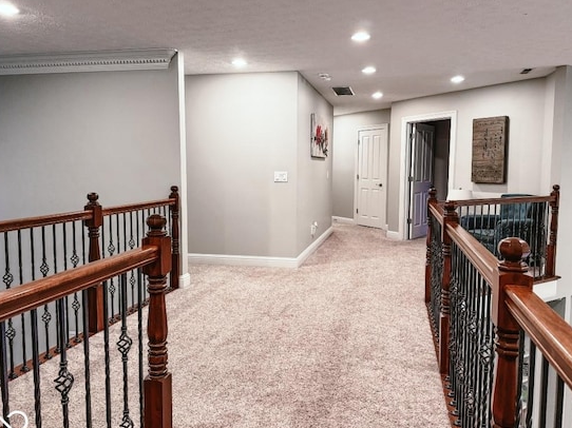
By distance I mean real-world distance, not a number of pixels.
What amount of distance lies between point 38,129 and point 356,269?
390 cm

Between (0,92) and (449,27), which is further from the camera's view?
(0,92)

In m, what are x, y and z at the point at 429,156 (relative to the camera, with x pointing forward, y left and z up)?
(8.06, -2.62, 1.05)

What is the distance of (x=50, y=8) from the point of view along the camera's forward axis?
319 cm

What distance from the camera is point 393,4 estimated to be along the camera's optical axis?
304cm

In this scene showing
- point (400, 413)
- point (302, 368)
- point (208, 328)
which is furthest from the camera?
point (208, 328)

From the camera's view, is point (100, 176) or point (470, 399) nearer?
point (470, 399)

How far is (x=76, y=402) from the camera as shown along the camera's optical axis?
236 cm

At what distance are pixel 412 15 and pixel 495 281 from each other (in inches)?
104

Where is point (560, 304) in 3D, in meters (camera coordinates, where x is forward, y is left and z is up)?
(5.41, -3.37, -1.11)

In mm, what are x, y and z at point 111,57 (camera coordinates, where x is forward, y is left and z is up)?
(4476, 1764, 1584)

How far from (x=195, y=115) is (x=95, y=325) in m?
2.91

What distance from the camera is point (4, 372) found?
105 cm

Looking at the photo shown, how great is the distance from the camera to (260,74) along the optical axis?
530 cm

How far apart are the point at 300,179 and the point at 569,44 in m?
3.05

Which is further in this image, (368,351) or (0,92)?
(0,92)

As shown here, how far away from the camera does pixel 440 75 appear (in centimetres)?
543

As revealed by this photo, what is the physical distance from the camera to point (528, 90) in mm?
5705

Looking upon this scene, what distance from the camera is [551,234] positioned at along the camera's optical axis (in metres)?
4.80

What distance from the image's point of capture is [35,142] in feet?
16.0

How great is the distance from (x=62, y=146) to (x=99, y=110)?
588mm

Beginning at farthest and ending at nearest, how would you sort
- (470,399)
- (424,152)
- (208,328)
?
(424,152) → (208,328) → (470,399)

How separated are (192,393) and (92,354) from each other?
912 millimetres
